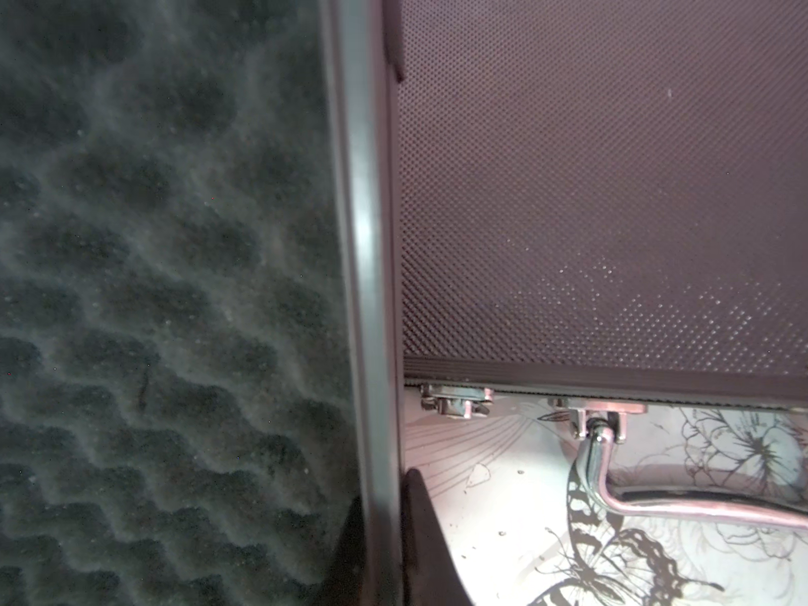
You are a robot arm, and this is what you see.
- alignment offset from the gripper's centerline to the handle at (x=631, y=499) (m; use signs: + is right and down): (0.098, 0.043)
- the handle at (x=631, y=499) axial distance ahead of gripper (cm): 2.8
